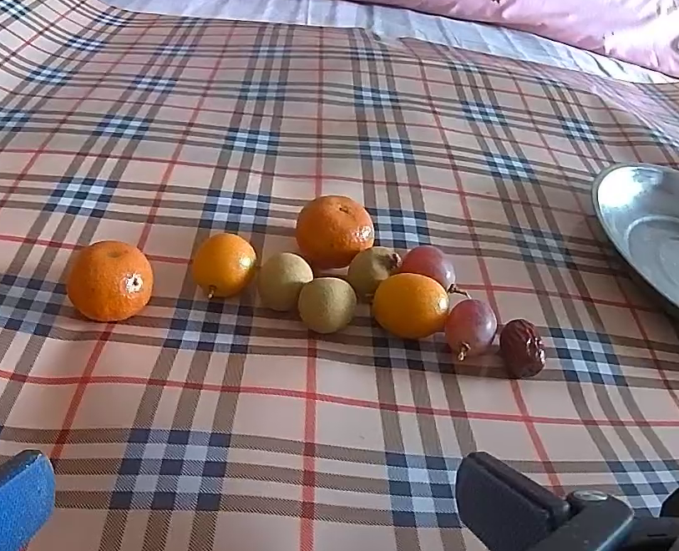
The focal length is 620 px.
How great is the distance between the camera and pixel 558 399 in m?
0.287

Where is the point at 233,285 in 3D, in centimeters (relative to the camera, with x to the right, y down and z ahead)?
(-5.2, 0.5, 30.5)

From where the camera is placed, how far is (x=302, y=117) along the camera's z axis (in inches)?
19.50

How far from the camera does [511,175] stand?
46.0 cm

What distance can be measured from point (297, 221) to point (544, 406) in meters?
0.181

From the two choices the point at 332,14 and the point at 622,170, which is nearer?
the point at 622,170

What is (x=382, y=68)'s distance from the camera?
0.587 meters

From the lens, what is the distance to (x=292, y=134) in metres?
0.469

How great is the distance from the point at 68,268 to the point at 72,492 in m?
0.150

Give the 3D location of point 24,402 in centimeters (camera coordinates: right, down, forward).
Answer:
(-13.6, 5.5, 24.2)

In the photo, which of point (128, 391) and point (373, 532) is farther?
point (128, 391)

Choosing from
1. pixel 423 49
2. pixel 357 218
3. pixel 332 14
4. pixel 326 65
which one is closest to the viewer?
pixel 357 218

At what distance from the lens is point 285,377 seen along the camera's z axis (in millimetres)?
271

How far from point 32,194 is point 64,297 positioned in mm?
101

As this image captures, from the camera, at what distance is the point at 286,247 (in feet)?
1.166

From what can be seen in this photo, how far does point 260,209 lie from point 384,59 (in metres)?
0.302

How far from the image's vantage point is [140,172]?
0.393m

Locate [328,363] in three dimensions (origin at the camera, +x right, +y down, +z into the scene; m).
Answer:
(-0.005, 0.040, 0.285)

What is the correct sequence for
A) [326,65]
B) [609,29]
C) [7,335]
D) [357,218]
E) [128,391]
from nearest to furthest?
[128,391] → [7,335] → [357,218] → [326,65] → [609,29]

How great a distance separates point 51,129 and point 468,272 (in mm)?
316

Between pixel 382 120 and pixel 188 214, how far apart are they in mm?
208

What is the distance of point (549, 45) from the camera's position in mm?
857

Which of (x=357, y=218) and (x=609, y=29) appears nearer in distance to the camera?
(x=357, y=218)
